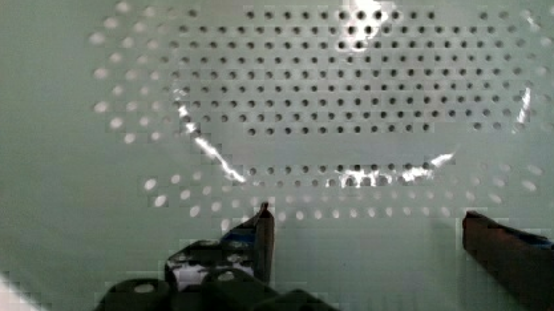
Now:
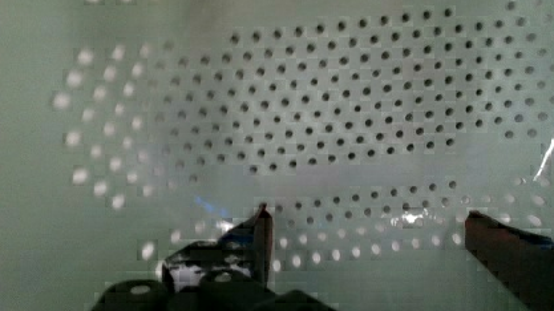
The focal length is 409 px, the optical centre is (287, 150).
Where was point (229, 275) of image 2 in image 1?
on the gripper
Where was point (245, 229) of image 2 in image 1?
on the gripper
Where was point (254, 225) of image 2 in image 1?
on the gripper
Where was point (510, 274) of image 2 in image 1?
on the gripper
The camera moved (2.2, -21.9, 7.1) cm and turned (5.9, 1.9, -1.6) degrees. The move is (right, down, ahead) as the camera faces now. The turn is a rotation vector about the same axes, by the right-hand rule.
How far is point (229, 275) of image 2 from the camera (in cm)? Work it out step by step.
Match in image 1: it moves with the camera, so can't triangulate
Depth by eye: about 10.3 cm
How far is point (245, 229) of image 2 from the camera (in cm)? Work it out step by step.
Match in image 1: it moves with the camera, so can't triangulate
Depth by eye: about 13.8 cm
